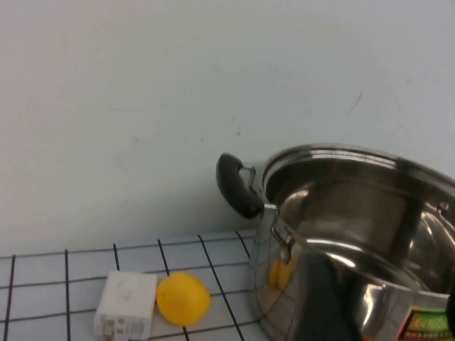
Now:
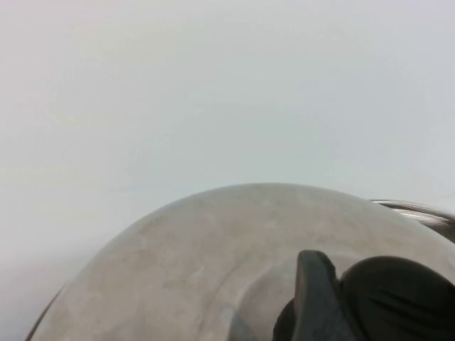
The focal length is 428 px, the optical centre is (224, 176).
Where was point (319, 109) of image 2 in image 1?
[307, 49]
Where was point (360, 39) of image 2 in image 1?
out of view
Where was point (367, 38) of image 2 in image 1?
out of view
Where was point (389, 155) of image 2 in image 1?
[364, 106]
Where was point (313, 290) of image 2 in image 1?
on the gripper
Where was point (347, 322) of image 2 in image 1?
on the gripper
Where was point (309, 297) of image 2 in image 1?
on the gripper
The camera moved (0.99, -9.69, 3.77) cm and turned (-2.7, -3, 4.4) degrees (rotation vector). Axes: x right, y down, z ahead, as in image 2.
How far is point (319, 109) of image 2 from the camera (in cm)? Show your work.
Same point in image 1: (307, 49)
Lens distortion: small
Corrected for the turn = (307, 49) rotated by (2.7, 3, -4.4) degrees = (321, 18)
Disparity in y = 18 − 109 = -91 px
Pixels from centre = 18 − 176 = -158 px
Depth = (focal length × move down − pixels from centre × move ahead) / disparity = (428 × (-9.69) − (-158) × 3.77) / (-91) = (-4147.32 − (-595.66)) / (-91) = -3551.66 / (-91) = 39.0 cm
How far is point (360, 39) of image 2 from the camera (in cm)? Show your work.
Same point in image 1: out of view, so can't triangulate
Estimated depth ≈ 38.2 cm
